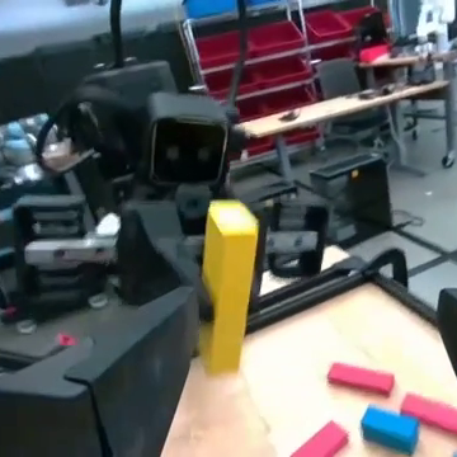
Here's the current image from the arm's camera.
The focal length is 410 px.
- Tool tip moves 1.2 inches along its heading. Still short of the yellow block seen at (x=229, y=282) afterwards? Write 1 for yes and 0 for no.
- 1
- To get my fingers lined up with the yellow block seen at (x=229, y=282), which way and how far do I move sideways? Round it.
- 3 centimetres left
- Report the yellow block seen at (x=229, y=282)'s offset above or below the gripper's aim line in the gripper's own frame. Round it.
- 2 centimetres down
